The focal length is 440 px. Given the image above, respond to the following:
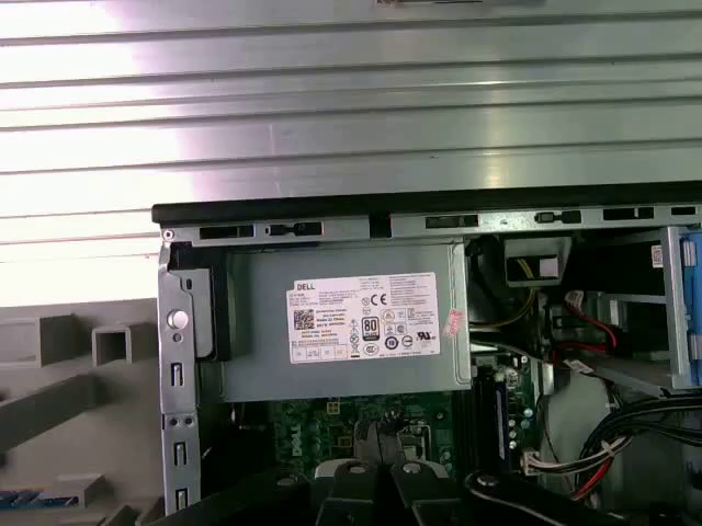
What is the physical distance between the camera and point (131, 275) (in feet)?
1.24

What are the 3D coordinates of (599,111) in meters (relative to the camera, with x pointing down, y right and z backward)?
(-0.144, 0.228, -0.392)

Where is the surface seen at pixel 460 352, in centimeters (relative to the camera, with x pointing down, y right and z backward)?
(4.3, 5.7, -22.5)

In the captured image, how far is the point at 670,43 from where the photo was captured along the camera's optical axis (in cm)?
39.3

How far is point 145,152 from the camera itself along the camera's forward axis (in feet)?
1.25

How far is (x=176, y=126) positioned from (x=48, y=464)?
31.0 cm

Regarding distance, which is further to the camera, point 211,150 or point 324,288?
point 211,150

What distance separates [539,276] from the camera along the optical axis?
233 mm

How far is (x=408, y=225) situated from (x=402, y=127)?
20.2 centimetres

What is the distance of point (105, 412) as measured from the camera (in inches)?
14.50

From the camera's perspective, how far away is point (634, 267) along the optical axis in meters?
0.26

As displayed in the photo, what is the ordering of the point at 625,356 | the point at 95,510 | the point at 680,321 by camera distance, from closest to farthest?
the point at 680,321, the point at 625,356, the point at 95,510

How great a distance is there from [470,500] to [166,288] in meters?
0.17

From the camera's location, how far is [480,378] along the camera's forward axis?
1.178 feet

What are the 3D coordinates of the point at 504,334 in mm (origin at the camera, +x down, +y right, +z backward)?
(56, 132, -371)

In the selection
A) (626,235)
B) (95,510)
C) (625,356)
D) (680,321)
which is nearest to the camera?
(680,321)

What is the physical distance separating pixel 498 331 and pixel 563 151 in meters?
0.17

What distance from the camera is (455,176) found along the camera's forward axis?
15.35 inches

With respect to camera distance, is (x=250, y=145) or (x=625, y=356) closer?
(x=625, y=356)

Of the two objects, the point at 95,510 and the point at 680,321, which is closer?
the point at 680,321

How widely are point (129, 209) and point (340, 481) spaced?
1.161 ft

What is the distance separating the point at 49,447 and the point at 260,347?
0.28 metres

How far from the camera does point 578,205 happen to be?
0.22 metres
